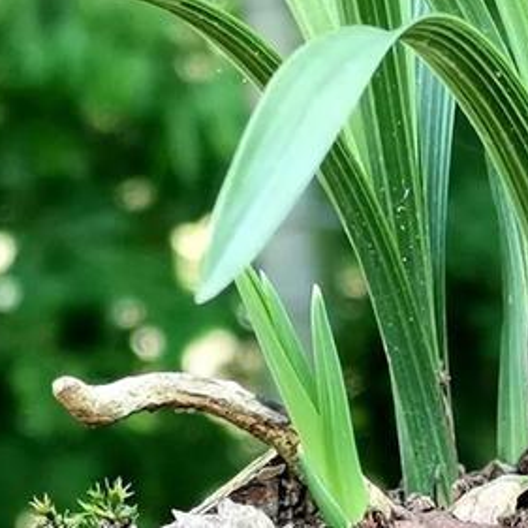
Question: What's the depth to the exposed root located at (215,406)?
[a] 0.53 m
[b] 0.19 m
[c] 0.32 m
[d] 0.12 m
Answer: a

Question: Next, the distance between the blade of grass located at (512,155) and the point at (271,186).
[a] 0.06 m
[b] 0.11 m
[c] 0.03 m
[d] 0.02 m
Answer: b

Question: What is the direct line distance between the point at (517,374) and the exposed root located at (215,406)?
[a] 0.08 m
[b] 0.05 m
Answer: a

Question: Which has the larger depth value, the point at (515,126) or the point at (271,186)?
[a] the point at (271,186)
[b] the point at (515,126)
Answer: b

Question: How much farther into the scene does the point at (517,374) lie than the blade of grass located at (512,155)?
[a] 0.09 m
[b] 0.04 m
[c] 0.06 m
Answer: a

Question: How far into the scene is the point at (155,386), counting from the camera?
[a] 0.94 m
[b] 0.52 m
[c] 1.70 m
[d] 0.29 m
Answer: b

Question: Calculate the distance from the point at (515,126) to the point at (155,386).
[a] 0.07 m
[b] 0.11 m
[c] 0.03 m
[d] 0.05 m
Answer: b

